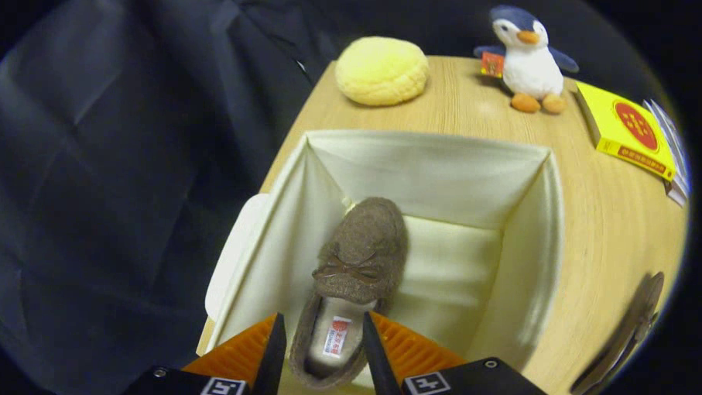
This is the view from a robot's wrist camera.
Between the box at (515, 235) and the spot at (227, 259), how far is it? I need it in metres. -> 0.436
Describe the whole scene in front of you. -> Your gripper's two orange and black fingers reach over an open cream bin that holds a single brown shoe. The bin sits on a light wooden table, with a round yellow plush-looking object and a toy penguin behind it and a yellow box with a red design off to the right. Dark fabric fills the left side of the view, and a slim dark object lies at the right of the table.
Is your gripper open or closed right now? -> It is open.
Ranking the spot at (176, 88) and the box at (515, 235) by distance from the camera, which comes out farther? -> spot at (176, 88)
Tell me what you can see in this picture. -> A brown shoe with a bow lies in an open cream-coloured bin on a wooden table, with a plush penguin, a soft yellow object and a yellow box nearby.
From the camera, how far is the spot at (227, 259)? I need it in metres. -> 0.402
